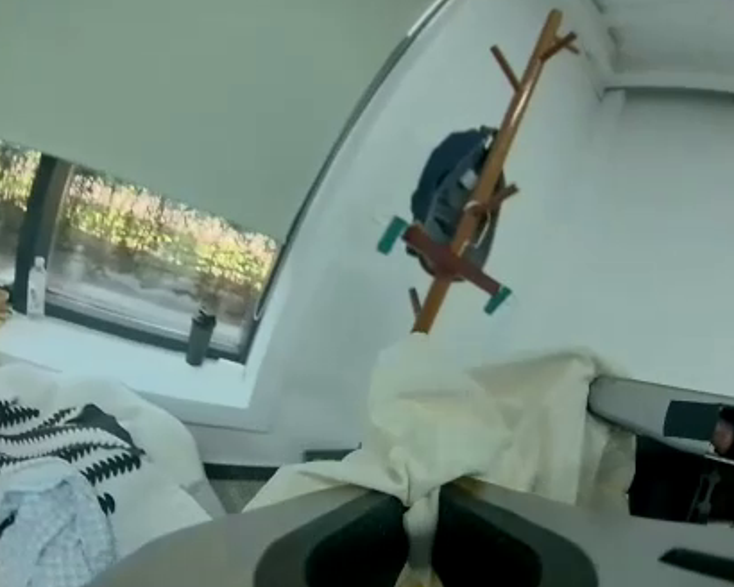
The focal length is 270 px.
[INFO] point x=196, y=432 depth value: 78.3 cm
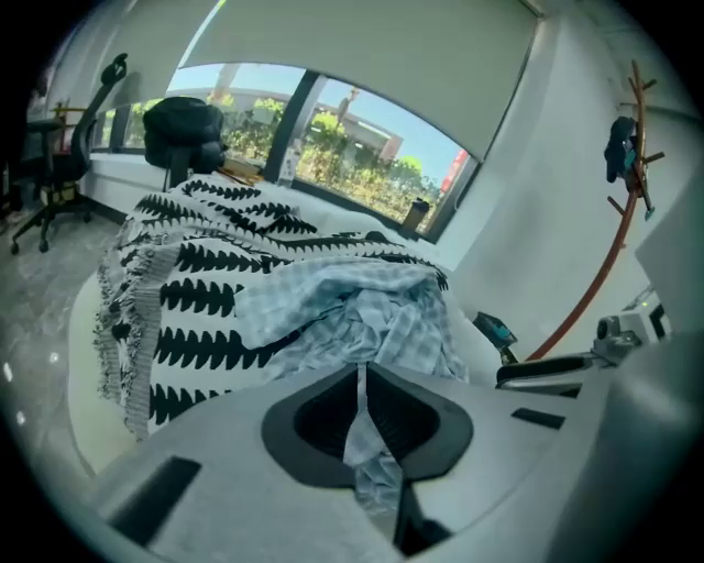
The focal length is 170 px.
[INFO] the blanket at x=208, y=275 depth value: 17.4 cm
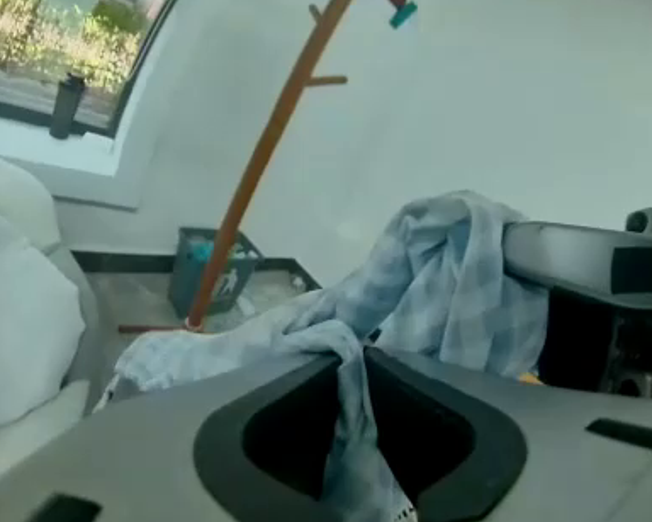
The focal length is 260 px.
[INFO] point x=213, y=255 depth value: 50.5 cm
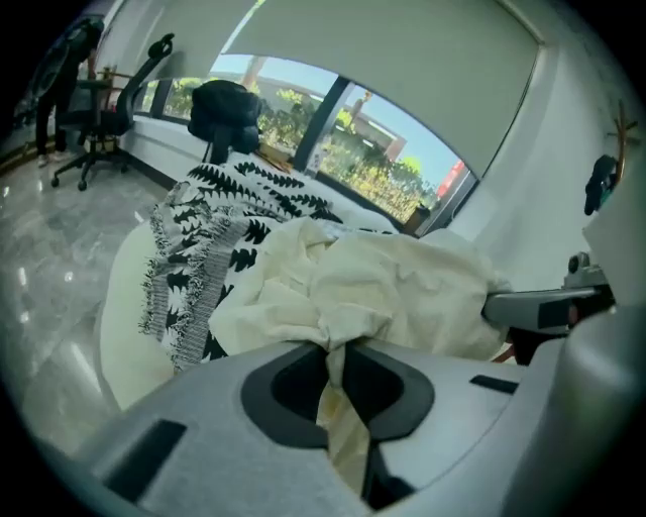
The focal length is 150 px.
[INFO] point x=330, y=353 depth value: 9.2 cm
